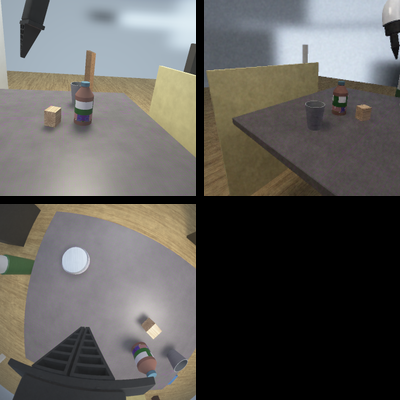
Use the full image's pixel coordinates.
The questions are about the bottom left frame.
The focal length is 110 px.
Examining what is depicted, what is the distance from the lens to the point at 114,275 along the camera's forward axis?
1.071 ft

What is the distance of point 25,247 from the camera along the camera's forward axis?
101.7cm

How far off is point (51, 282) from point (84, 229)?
214mm

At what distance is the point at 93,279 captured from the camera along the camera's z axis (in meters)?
0.332

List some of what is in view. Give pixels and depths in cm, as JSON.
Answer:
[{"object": "block", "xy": [151, 328], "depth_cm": 29.7}, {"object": "can", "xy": [75, 260], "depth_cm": 29.0}, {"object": "bottle", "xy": [144, 359], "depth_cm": 27.6}, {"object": "cup", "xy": [176, 360], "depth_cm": 30.5}]

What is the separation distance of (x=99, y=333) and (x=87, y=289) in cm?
15.7

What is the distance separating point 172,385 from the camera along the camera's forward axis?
4.579ft

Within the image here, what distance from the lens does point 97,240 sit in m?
0.306

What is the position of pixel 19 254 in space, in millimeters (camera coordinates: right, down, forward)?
(-1046, -617, 1035)

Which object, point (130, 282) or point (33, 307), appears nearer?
point (130, 282)

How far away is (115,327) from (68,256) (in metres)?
0.279

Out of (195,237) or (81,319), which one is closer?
(81,319)

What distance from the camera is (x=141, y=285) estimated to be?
12.88 inches

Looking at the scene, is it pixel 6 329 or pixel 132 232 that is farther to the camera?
pixel 6 329

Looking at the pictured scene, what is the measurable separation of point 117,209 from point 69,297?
1193 millimetres

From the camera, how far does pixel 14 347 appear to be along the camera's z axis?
1.358 m

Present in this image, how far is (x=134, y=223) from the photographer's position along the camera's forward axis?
35.38 inches

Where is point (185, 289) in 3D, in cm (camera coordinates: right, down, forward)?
(33.9, -4.9, 31.7)
